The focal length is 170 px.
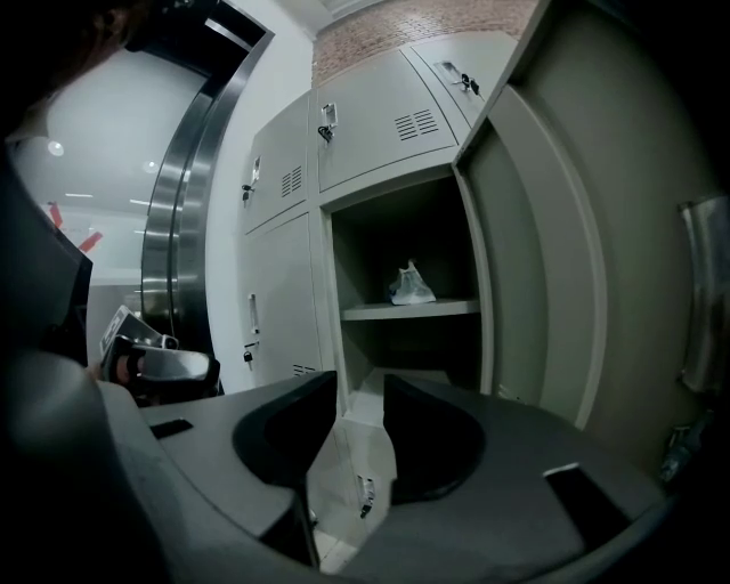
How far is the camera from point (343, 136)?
28.8 cm

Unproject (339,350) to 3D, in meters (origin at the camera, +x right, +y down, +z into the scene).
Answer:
(-0.047, 0.116, 0.321)

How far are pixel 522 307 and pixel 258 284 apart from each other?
0.522 meters

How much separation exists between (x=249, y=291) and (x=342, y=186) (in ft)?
1.231

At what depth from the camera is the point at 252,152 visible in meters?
0.459

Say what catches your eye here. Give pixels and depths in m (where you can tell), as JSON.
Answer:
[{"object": "open door", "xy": [536, 264]}, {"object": "small pale crumpled bag", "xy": [411, 286], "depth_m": 0.354}]

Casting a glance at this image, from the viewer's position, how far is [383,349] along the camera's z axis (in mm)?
631

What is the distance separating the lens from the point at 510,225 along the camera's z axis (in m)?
0.145

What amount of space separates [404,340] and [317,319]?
434 mm

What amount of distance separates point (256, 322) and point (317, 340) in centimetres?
22.6

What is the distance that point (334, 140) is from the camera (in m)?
0.299

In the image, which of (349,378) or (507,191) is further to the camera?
(349,378)

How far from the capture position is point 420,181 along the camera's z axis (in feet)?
0.817

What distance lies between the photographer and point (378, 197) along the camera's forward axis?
0.298 metres

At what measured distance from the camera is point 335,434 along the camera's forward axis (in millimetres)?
316

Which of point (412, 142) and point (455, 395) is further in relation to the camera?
point (412, 142)

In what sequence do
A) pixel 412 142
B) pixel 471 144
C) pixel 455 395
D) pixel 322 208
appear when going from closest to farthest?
pixel 455 395, pixel 471 144, pixel 412 142, pixel 322 208

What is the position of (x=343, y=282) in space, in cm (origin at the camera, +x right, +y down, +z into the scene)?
(-4.8, -2.1, 42.0)
